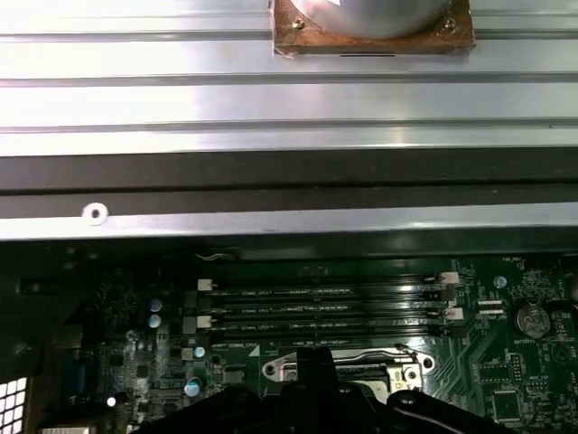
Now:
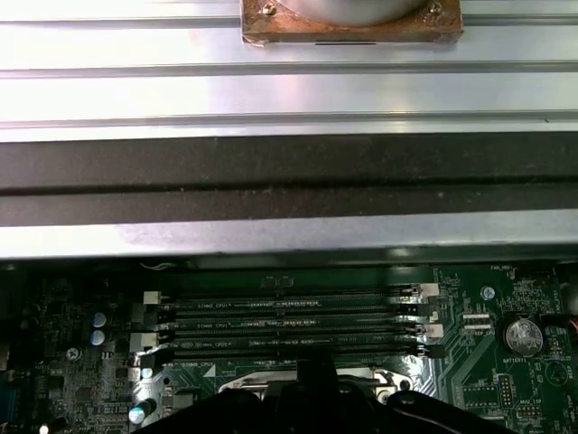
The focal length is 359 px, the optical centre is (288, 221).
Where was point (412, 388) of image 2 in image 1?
[433, 366]
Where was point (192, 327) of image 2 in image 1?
[238, 312]
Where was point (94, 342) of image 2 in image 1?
[151, 325]
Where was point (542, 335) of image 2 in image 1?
[549, 319]
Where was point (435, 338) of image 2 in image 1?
[456, 320]
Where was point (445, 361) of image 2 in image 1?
[463, 342]
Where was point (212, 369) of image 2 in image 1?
[256, 349]
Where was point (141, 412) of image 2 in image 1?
[195, 386]
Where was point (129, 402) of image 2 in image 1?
[182, 379]
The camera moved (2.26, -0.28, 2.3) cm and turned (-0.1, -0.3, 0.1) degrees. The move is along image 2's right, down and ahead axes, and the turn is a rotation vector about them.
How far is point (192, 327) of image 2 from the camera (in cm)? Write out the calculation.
Match in image 1: (238, 312)
Lens distortion: small
With the camera's turn undone = (238, 312) rotated by (0.1, 0.3, -0.1) degrees = (240, 311)
Disparity in x = 240 - 192 = 48 px
Pixels from centre = 240 - 288 = -48 px
Depth = (focal length * move right - pixels from centre * move ahead) / disparity = (359 * 2.26 - (-48) * 2.3) / 48 = (811.34 - (-110.4)) / 48 = 921.74 / 48 = 19.2 cm
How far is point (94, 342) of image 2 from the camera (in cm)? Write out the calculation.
Match in image 1: (151, 325)
Lens distortion: small
With the camera's turn undone = (151, 325) rotated by (0.1, 0.3, -0.1) degrees = (153, 324)
Disparity in x = 153 - 94 = 59 px
Pixels from centre = 153 - 288 = -135 px
Depth = (focal length * move right - pixels from centre * move ahead) / disparity = (359 * 2.26 - (-135) * 2.3) / 59 = (811.34 - (-310.5)) / 59 = 1121.84 / 59 = 19.0 cm
